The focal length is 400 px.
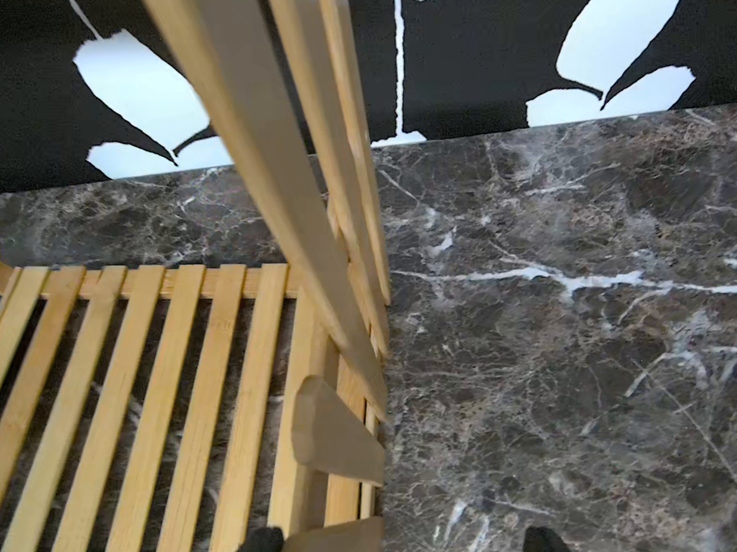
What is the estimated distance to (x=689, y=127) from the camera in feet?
1.09

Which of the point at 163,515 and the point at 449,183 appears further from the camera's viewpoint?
the point at 449,183

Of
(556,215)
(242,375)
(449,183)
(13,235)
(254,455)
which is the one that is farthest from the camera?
(13,235)

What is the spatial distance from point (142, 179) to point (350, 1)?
233 mm

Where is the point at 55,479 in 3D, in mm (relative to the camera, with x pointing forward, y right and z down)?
(251, -191, 117)

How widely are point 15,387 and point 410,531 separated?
27.7 centimetres

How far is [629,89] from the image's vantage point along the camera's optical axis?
1.121 feet

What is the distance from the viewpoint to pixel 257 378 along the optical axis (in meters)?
0.26

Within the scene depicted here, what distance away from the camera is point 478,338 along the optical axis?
275mm

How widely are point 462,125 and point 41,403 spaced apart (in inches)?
15.09

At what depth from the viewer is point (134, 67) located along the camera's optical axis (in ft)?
1.06

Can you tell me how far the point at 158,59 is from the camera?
31.8cm

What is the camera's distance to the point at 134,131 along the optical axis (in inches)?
14.41

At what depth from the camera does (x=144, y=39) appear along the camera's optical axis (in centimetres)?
30.6

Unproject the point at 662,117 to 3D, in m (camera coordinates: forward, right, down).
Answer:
(0.342, 0.257, -0.128)

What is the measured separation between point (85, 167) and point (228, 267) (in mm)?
198

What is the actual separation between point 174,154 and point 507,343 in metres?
0.33

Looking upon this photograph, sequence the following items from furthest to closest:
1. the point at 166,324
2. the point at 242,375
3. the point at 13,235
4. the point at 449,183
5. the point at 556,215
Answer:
the point at 13,235 → the point at 449,183 → the point at 556,215 → the point at 166,324 → the point at 242,375

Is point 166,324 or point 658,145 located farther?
point 658,145

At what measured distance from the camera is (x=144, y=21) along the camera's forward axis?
0.972 ft

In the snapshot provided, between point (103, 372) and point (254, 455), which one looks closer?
point (254, 455)

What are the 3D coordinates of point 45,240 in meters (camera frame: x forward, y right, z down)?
(0.367, -0.273, -0.026)

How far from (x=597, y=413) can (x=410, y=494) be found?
13.0cm
